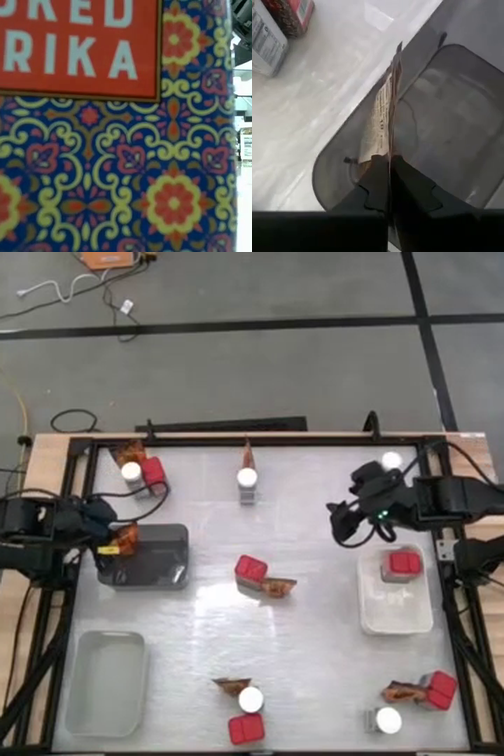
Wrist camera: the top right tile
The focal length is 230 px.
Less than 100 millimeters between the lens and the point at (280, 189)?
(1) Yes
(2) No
(2)
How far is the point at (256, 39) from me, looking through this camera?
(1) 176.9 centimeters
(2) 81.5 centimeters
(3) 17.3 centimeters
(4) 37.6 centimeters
(3)
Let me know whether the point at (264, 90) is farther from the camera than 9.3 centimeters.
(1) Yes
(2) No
(1)
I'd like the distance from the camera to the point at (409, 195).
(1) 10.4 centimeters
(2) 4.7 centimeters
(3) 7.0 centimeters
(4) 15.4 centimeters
(3)
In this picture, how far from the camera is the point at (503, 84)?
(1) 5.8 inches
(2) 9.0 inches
(2)
